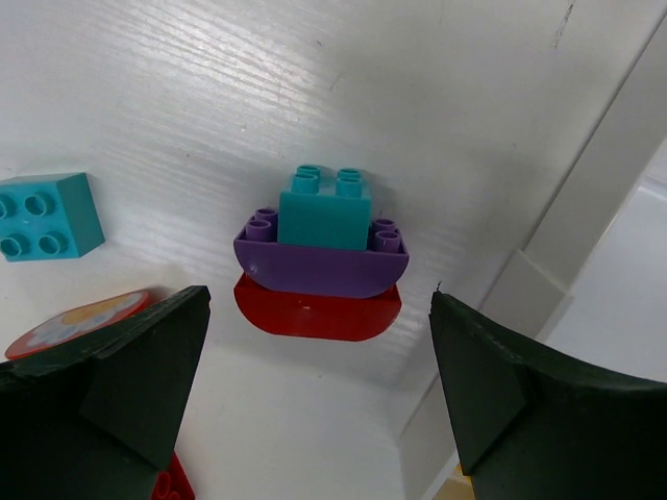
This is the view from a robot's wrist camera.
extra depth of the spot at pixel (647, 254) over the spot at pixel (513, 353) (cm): 8.5
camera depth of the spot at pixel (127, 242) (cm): 18.1
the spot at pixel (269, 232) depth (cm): 14.9
